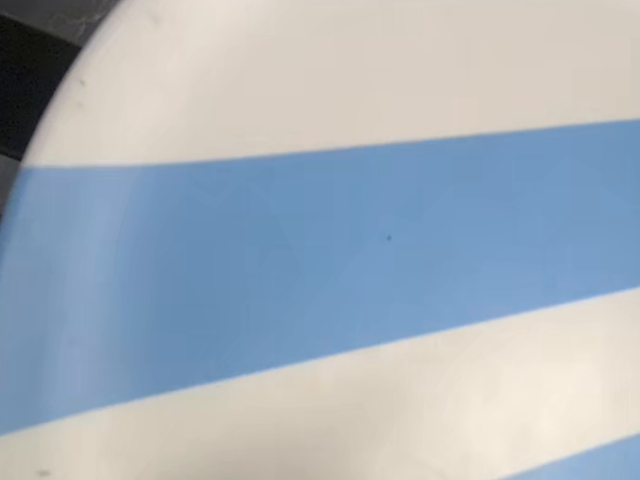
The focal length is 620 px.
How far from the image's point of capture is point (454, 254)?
12.0 centimetres

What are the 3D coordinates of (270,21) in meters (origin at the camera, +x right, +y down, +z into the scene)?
(-0.008, -0.033, 0.106)

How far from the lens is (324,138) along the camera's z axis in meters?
0.111

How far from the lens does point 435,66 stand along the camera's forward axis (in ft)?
0.402

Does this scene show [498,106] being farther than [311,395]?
Yes

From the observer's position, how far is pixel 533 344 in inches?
4.92

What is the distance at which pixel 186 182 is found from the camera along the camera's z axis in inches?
3.87

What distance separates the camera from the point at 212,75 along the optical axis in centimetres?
10.1

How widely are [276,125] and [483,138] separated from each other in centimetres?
4.4

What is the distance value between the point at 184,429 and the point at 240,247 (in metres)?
0.028

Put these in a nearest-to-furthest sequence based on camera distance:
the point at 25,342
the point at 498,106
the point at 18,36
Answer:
1. the point at 25,342
2. the point at 498,106
3. the point at 18,36

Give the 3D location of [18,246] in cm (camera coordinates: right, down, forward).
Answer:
(-4.0, 0.1, 8.5)

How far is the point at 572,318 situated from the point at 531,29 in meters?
0.057

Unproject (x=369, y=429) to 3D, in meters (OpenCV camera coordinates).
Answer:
(0.009, 0.032, 0.108)

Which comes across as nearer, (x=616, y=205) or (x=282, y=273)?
(x=282, y=273)

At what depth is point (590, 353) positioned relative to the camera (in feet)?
0.428

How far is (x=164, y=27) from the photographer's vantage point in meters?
0.097

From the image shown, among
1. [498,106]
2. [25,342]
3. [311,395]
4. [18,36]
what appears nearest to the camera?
[25,342]

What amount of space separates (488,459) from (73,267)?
3.22 inches

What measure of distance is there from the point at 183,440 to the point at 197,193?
36mm

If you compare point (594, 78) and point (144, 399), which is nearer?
point (144, 399)

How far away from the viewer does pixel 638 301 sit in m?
0.138

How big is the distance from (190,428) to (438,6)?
3.37 inches
